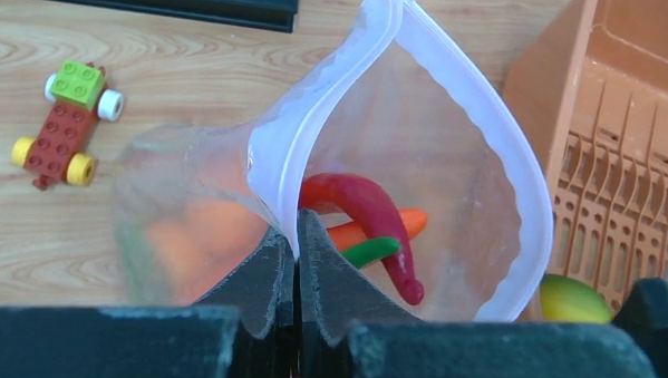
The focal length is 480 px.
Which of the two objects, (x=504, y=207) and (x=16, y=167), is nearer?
(x=504, y=207)

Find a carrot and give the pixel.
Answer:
(407,223)

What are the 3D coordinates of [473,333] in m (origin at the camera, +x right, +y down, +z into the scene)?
(0.010, 0.010, 0.035)

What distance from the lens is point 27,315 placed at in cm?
3.3

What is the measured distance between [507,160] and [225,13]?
0.370m

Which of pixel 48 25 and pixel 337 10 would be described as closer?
pixel 48 25

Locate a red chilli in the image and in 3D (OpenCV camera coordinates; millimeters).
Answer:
(368,213), at (14, 10, 203)

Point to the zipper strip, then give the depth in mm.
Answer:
(497, 122), 172 mm

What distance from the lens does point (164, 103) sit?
44.3 centimetres

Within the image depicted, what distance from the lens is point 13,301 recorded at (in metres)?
0.377

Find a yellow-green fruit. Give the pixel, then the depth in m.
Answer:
(571, 301), 0.390 m

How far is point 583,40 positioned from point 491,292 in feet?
0.828

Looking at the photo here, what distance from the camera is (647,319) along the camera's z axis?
187mm

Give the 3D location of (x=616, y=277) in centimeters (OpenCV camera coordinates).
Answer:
(27.2, 8.5, 48.6)

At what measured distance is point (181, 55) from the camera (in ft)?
1.499

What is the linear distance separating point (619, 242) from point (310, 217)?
462 millimetres

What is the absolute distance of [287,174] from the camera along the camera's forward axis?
0.415ft

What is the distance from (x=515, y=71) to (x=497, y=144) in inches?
14.02

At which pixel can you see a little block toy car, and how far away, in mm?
(68,123), 390 mm

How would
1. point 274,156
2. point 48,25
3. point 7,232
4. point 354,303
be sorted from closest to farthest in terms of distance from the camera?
point 354,303 < point 274,156 < point 7,232 < point 48,25

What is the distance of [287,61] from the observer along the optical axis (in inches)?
18.93

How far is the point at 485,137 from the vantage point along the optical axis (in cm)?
17.9
